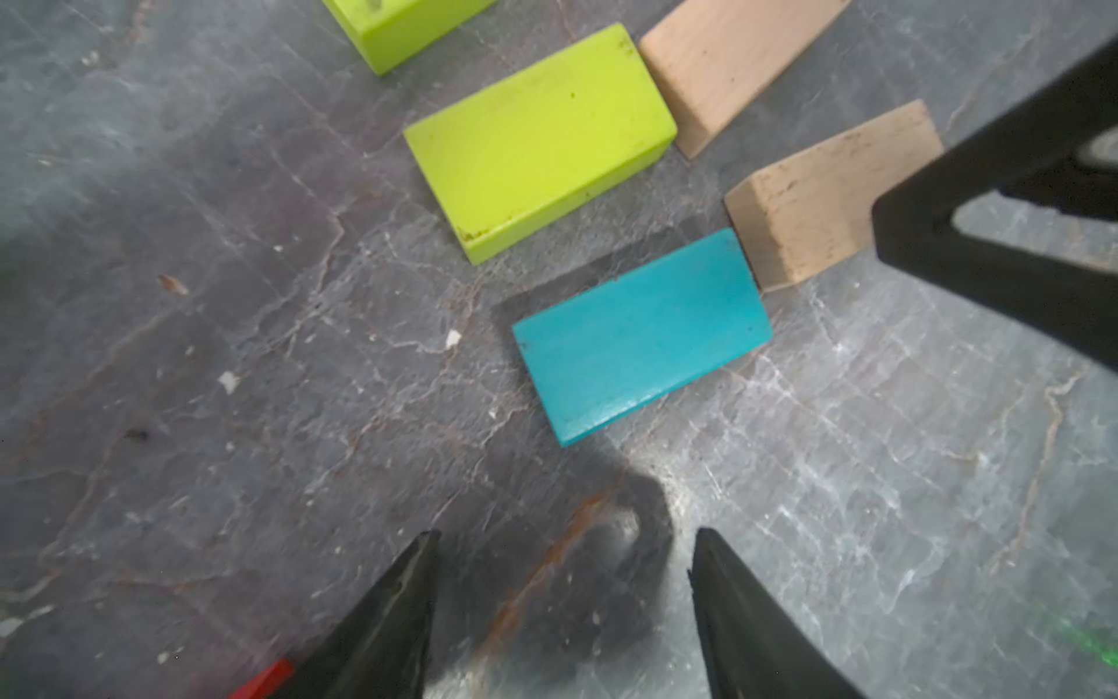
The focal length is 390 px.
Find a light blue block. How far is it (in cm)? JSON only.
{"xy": [654, 328], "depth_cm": 9.6}
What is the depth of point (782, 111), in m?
0.120
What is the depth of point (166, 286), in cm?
9.1
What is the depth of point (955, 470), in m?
0.122
